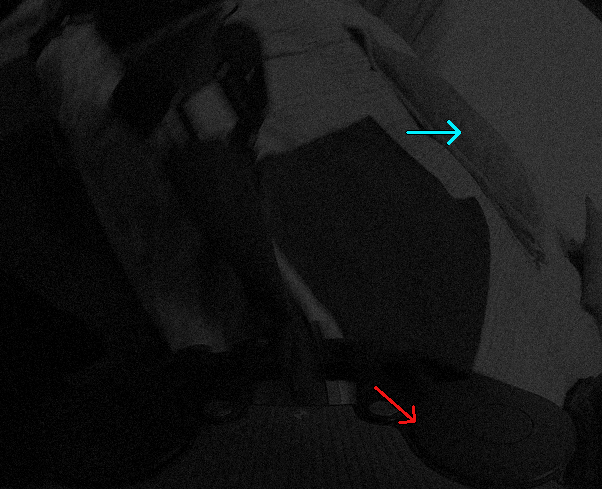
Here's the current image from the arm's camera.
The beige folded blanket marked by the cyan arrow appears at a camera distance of 50 cm.
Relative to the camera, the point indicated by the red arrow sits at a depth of 5 cm.
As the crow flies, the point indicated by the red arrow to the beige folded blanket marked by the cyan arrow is 65 cm.
